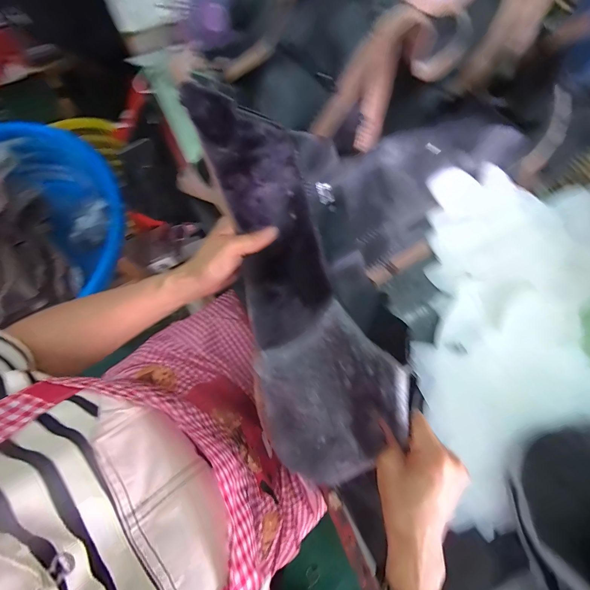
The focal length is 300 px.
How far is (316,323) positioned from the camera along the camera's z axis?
1.027ft

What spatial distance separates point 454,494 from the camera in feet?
0.84

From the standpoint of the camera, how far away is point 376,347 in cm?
27.3

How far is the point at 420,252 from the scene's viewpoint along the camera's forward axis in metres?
0.42

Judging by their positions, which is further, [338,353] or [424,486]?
[338,353]

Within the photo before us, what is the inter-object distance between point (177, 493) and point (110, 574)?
0.05 m

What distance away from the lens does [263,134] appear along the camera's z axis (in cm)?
27.3

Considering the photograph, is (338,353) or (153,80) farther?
(153,80)

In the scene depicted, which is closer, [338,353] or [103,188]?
[338,353]

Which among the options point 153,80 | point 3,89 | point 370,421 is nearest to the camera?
point 370,421

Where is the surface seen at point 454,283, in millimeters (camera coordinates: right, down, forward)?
(218, -16, 408)

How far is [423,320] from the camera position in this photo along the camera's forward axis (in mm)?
391

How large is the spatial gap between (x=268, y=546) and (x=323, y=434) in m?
0.20

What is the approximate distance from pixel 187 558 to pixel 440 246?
43.0 centimetres

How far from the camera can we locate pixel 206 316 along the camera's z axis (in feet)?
1.69

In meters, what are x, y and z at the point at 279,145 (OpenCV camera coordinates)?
(-0.015, -0.138, 0.278)

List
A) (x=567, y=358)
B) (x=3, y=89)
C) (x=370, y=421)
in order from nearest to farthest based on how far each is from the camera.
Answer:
(x=370, y=421)
(x=567, y=358)
(x=3, y=89)

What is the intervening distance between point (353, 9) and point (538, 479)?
0.50m

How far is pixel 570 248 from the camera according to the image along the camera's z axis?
1.471 ft

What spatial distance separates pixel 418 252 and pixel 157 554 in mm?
413

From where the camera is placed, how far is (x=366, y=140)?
0.34m

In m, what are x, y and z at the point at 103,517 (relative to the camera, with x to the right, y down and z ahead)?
(-0.110, 0.128, 0.173)

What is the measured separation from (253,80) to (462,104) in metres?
0.24
